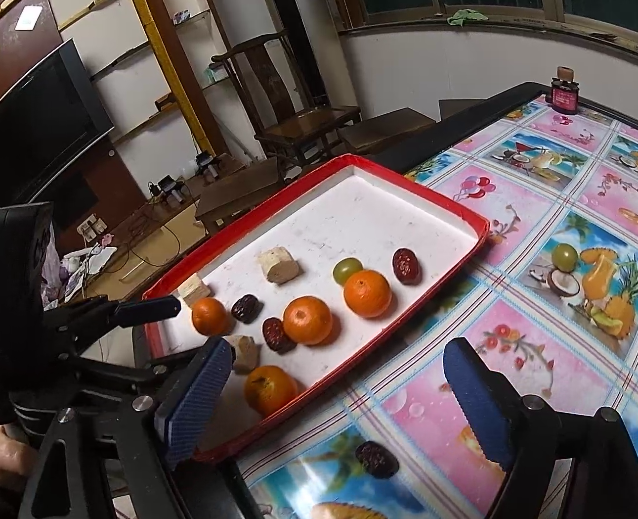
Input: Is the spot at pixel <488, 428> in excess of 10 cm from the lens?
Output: No
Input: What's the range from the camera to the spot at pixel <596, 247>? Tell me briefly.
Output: Seen from the camera, the spot at pixel <596, 247> lies at a depth of 20.3 cm.
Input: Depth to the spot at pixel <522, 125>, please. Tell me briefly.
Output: From where the picture was taken, the spot at pixel <522, 125> is about 38.5 cm away.
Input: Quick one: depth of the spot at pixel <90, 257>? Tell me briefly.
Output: The camera sees the spot at pixel <90, 257> at a depth of 153.6 cm.
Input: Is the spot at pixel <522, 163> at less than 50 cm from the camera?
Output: Yes
